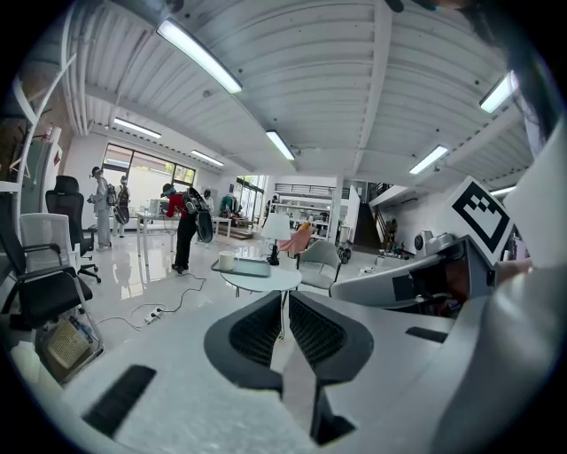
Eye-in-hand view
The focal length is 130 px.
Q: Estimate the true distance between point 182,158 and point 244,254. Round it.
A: 4.3m
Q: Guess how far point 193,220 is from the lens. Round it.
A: 1.7m
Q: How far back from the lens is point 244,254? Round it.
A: 3.1m
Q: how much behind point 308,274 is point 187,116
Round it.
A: 0.5m
